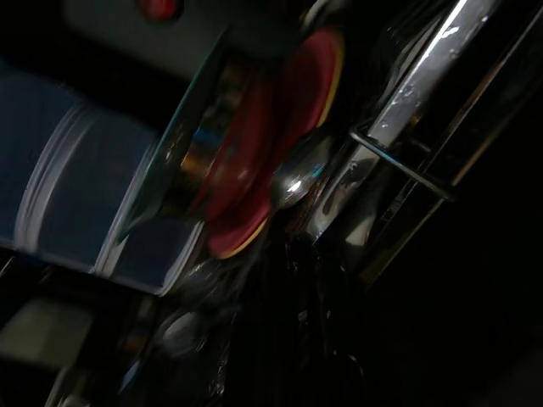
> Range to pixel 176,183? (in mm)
It's 261 mm away.
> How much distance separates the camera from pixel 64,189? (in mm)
It's about 431 mm away.
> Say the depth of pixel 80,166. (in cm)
43.4 cm or so.
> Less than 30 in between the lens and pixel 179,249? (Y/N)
Y
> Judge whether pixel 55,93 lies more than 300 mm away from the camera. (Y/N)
Y
